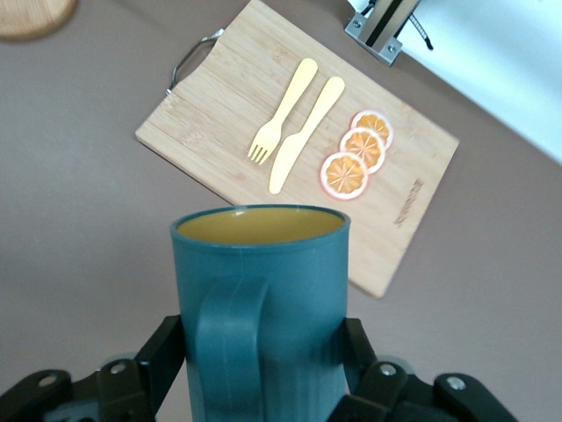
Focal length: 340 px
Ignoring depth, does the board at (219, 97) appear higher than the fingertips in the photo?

yes

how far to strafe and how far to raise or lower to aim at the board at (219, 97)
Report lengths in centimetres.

left 6.4 cm / up 17.8 cm

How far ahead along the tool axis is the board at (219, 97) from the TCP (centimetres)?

24.6 cm

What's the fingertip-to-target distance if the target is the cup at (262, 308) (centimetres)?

5.4 cm

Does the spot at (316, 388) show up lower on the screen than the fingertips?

yes

